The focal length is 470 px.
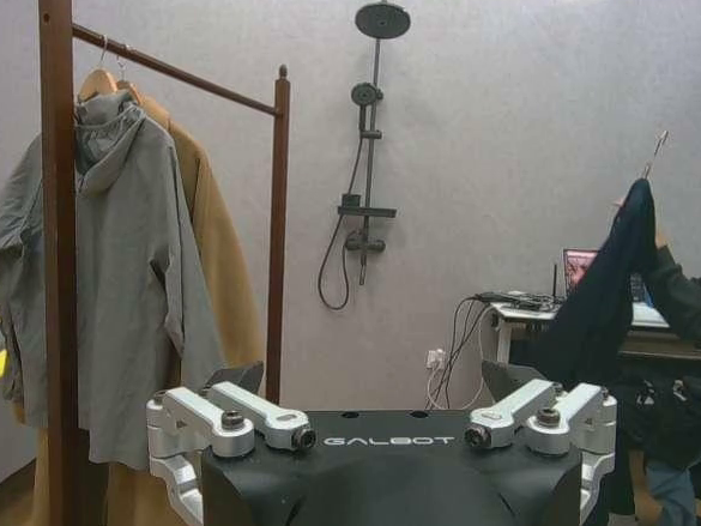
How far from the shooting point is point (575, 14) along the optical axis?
2140 mm

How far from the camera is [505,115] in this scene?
2206mm

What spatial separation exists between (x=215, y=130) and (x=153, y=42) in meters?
0.51

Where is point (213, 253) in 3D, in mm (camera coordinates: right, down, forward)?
(-258, -18, 889)

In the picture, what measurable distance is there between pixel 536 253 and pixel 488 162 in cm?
49.5

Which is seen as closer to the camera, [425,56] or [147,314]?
[147,314]

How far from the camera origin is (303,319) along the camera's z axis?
2359 millimetres

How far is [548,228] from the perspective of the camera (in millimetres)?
2247

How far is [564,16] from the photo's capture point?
2144 mm

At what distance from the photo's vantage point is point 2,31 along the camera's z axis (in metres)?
2.30

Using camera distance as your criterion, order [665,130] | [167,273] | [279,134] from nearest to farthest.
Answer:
1. [167,273]
2. [279,134]
3. [665,130]

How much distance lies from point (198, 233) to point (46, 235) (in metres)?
0.25

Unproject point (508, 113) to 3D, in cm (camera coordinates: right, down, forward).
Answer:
(74.3, -70.4, 220.4)

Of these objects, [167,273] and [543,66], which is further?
[543,66]

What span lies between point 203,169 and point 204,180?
20 millimetres

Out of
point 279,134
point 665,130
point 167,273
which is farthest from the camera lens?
point 665,130

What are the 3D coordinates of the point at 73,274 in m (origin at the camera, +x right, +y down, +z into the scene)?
(-0.485, 0.021, 0.819)

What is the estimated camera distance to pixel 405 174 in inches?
88.97

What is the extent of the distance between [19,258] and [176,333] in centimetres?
37.1

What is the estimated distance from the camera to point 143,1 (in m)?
2.24

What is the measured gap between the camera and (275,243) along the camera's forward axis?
150.1cm

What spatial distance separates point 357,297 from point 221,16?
150.7cm
